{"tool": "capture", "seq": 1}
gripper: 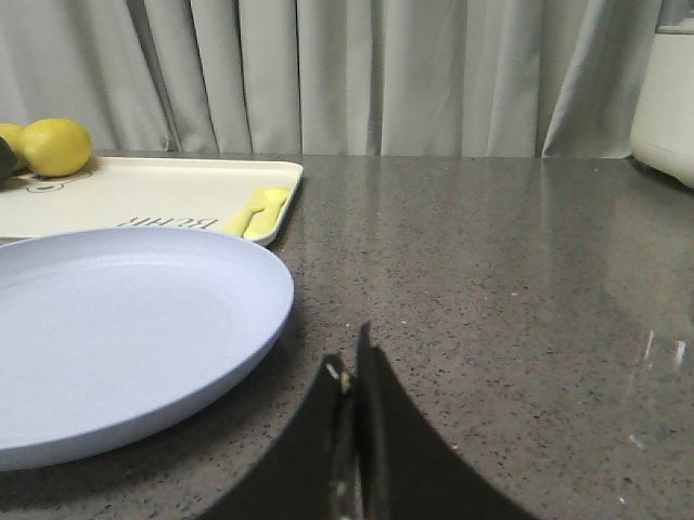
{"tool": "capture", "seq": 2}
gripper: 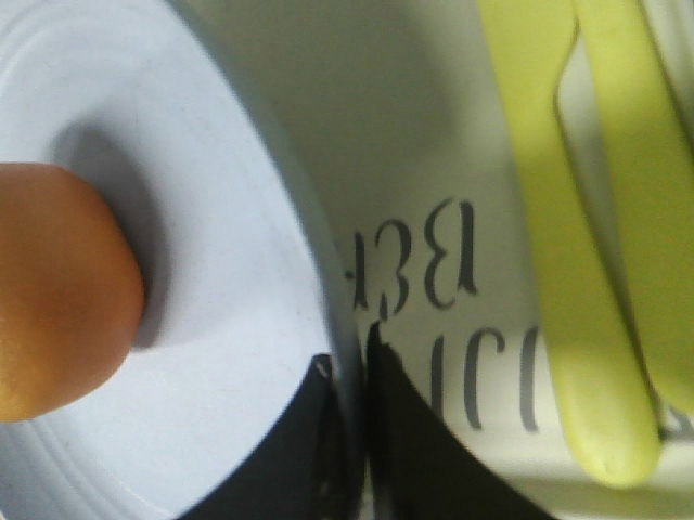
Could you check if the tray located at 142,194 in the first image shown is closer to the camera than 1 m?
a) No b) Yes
b
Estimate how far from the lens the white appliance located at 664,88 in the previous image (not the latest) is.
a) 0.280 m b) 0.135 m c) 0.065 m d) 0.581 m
d
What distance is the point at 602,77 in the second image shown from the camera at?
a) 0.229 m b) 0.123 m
b
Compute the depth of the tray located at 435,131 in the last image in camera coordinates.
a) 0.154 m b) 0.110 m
a
